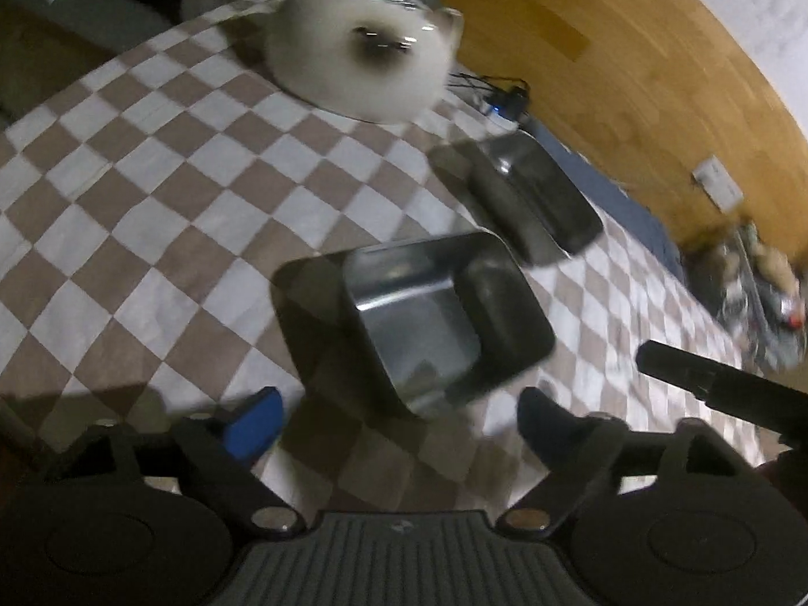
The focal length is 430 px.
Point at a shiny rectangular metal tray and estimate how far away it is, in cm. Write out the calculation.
Position in the image: (451, 319)
Edge pixels: (416, 240), (484, 393)
Span in the image = √((484 − 416)² + (393 − 240)²) = 167 px
True span ≈ 11.0 cm
Depth = focal length × true span / span in the image = 430 × 11.0 / 167 = 28.3 cm
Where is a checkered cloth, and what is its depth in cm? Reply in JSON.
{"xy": [141, 246], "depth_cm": 22.7}
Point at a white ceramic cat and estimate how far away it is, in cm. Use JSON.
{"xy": [358, 54], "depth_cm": 31.3}
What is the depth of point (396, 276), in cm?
28.7
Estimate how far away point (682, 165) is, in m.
0.94
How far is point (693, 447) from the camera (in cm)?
7.8
